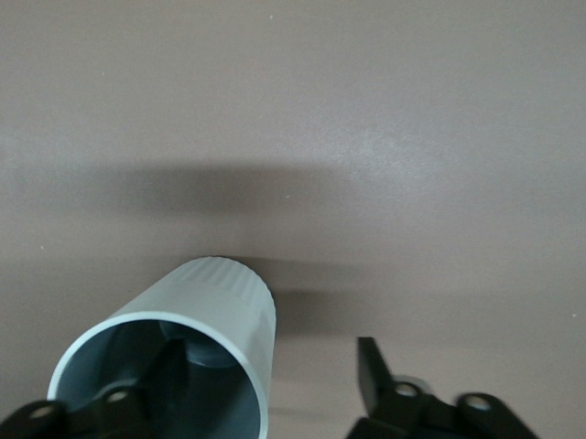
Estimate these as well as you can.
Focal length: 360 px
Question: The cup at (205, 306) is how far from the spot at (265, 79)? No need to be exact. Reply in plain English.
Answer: It comes to 13 centimetres.

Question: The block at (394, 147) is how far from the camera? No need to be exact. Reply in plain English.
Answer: I don't see any block in this image.

